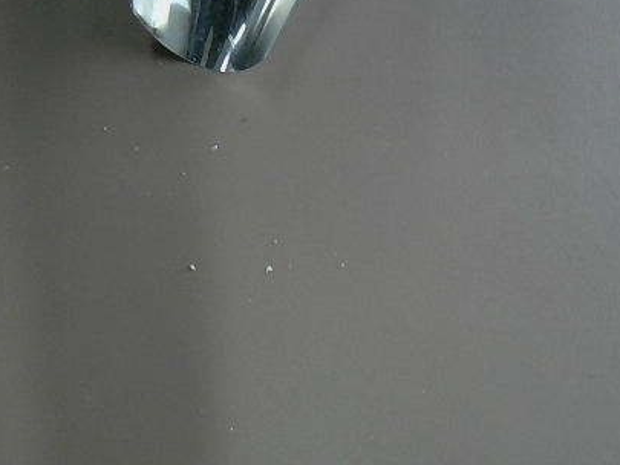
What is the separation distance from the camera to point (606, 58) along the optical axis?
13.69 inches

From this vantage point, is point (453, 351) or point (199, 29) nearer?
point (199, 29)

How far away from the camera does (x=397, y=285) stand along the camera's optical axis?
1.199 ft

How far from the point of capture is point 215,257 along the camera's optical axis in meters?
0.370

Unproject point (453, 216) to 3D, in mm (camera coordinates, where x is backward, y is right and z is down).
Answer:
(-360, 74, -8)

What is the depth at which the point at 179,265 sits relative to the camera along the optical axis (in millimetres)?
371

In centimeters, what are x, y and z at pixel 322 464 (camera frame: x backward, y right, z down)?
(-37.7, 0.7, 12.3)

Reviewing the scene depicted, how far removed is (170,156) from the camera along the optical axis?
1.200 feet

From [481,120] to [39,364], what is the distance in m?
0.261

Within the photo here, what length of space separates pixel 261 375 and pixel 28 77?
19.2 centimetres

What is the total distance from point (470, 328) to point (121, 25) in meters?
0.235

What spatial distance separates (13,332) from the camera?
379 mm

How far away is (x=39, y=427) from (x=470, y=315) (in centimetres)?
23.3

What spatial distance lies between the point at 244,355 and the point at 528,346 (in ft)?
0.489

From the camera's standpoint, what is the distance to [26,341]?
37.9 cm

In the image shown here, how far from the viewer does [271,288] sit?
0.369m

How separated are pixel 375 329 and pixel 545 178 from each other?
11.8cm

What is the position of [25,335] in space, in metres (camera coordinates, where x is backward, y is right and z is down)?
(-0.379, -0.147, 0.053)

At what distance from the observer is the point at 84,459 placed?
0.384m

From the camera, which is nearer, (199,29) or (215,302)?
(199,29)
